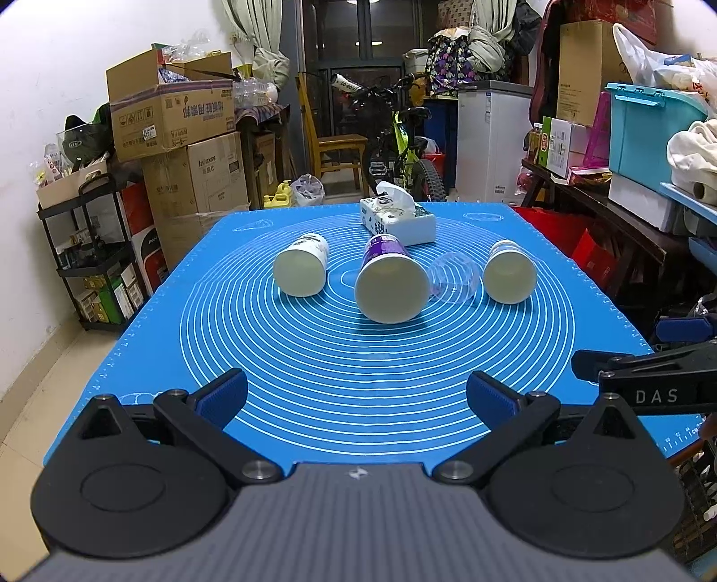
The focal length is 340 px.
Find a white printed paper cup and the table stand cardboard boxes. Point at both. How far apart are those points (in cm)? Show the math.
White printed paper cup: at (301, 271), depth ≈ 40.4 cm
Table stand cardboard boxes: at (172, 117), depth ≈ 83.3 cm
Gap across the image ≈ 74.4 cm
Depth gap = 83.3 - 40.4 = 42.9 cm
Straight-line distance = sqrt(gap across the image^2 + depth gap^2) = sqrt(74.4^2 + 42.9^2) = 85.9 cm
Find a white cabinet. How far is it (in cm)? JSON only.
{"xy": [490, 139], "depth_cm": 140.1}
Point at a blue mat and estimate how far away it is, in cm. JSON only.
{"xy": [358, 358], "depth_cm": 32.7}
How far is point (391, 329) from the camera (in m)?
0.36
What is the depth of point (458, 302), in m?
0.40
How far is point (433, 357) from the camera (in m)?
0.32
